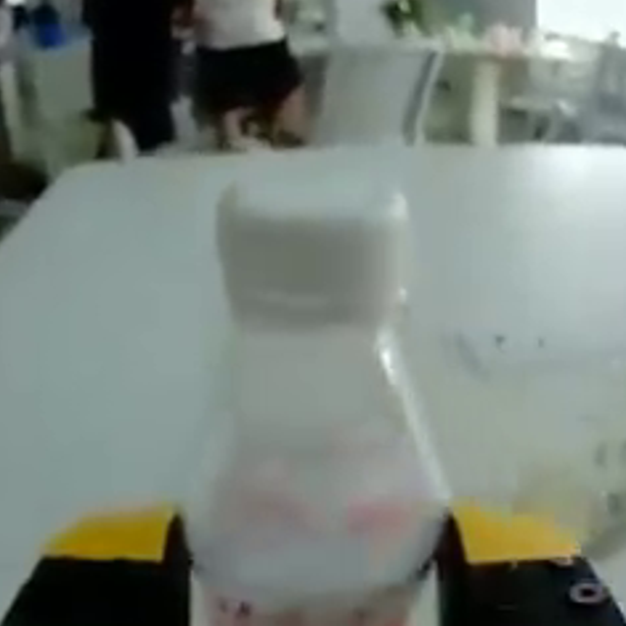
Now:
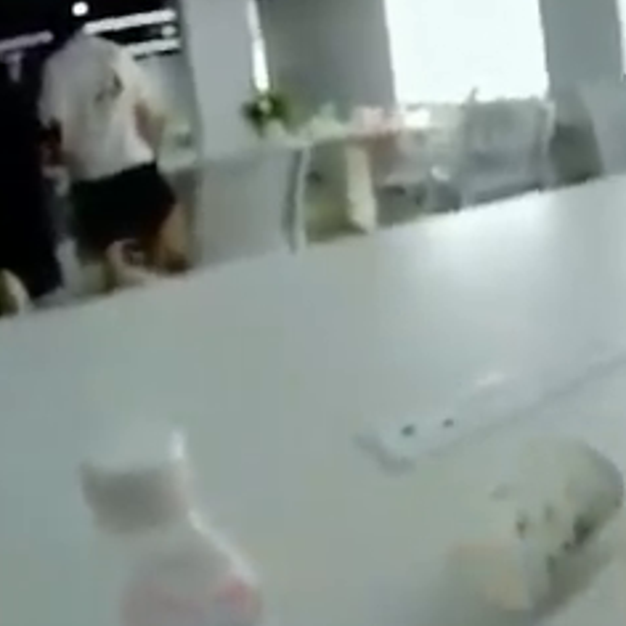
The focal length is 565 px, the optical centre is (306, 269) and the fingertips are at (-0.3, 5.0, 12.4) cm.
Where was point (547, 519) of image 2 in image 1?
[624, 458]
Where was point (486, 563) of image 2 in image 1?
[556, 484]
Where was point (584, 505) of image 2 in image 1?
out of view
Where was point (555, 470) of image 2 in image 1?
out of view
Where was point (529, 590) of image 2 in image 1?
[589, 525]
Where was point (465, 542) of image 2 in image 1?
[541, 459]
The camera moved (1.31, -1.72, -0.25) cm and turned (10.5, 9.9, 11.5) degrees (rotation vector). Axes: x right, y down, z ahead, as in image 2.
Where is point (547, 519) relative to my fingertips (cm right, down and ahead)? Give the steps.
Match in image 1: (624, 458)
Lens distortion: too large to triangulate
Estimated depth ≈ 23.5 cm
Right of the camera ≈ 11.6 cm
Down from the camera ≈ 12.1 cm
From the fingertips = (right, down, depth) - fingertips = (11.6, 12.1, 23.5) - (-0.3, 5.0, 12.4) = (11.9, 7.1, 11.1) cm
If I closed now, would that point be between the fingertips? no
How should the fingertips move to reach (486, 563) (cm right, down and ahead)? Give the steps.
Match in image 1: (556, 484)
Lens distortion: too large to triangulate
Estimated depth ≈ 24.3 cm
Right of the camera ≈ 8.9 cm
Down from the camera ≈ 14.6 cm
From the fingertips = (right, down, depth) - fingertips = (8.9, 14.6, 24.3) - (-0.3, 5.0, 12.4) = (9.2, 9.6, 11.9) cm
If I closed now, would that point be between the fingertips? no
